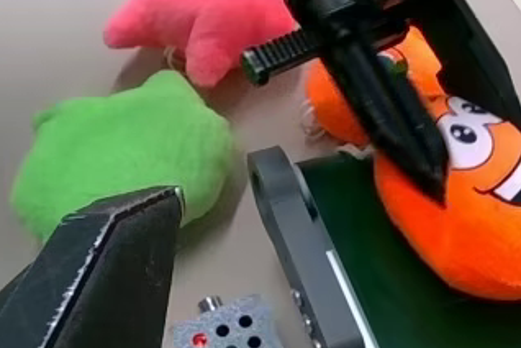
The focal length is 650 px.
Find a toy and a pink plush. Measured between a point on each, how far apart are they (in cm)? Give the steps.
Toy: at (149, 135), depth ≈ 29.9 cm
Pink plush: at (200, 4), depth ≈ 33.5 cm
Difference in the image plane ≈ 7.2 cm
Depth difference = 33.5 - 29.9 = 3.6 cm
Total distance = sqrt(difference in the image plane^2 + depth difference^2) = sqrt(7.2^2 + 3.6^2) = 8.0 cm
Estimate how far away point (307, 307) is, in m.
0.237
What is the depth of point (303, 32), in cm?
23.8
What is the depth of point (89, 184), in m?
0.281
